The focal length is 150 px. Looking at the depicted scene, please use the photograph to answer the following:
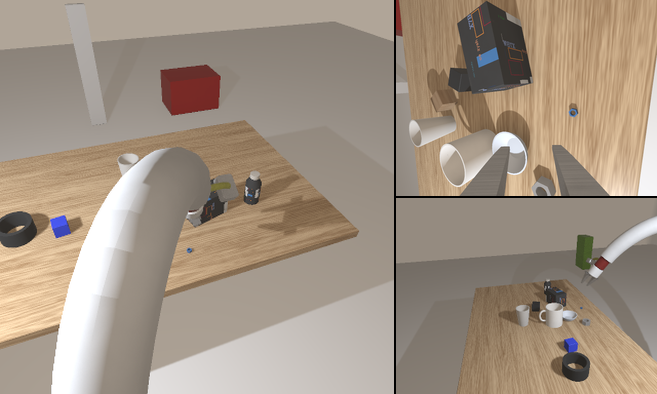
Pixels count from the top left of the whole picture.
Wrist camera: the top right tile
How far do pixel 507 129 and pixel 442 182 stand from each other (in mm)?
399

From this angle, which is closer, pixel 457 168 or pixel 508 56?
pixel 508 56

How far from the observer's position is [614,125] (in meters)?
0.221

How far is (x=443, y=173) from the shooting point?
1.699ft

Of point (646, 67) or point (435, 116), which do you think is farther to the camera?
point (435, 116)

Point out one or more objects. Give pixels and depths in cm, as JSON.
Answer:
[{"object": "nut", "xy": [571, 114], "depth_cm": 25.0}, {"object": "bowl", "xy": [515, 151], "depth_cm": 32.5}, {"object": "block", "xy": [459, 79], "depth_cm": 33.4}, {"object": "box", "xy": [494, 50], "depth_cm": 21.3}, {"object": "cup", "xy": [430, 129], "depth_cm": 37.4}, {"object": "mug", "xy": [470, 155], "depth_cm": 28.4}]

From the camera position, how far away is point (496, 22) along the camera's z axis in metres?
0.223

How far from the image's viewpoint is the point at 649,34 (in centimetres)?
18.8

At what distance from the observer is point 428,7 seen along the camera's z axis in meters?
0.444

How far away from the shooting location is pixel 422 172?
0.610 metres

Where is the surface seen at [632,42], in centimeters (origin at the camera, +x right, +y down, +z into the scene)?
(14.2, -7.5, 19.8)

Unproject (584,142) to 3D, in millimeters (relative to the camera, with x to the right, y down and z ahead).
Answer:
(97, 74, 247)

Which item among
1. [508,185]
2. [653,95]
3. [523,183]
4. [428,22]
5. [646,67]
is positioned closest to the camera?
[646,67]

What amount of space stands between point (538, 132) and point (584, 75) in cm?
13.6

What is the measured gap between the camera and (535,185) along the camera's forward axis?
0.286 m

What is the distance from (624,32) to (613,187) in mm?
232

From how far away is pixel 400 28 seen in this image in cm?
161.6

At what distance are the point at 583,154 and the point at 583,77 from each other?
0.129m
